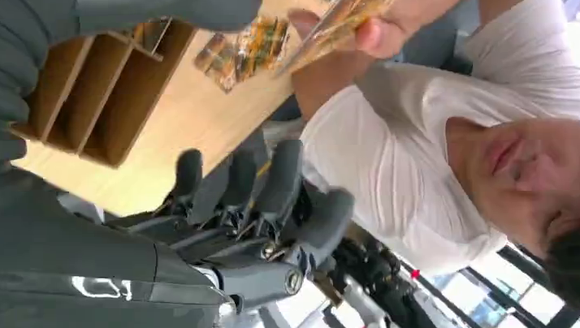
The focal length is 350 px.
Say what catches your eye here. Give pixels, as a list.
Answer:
- card (349, 7)

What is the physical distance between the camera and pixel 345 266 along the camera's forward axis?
5.751ft

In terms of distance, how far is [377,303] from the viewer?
1.591 m

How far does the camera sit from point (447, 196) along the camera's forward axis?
48.0 cm

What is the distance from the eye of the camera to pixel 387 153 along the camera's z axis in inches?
19.46

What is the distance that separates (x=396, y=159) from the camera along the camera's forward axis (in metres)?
0.492
